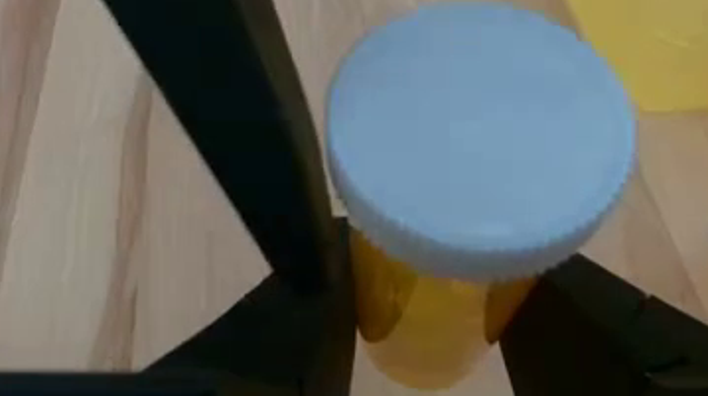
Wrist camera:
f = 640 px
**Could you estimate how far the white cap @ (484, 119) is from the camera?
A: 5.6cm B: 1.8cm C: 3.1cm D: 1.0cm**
A

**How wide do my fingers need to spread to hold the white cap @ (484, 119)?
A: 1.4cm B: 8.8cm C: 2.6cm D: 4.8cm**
C

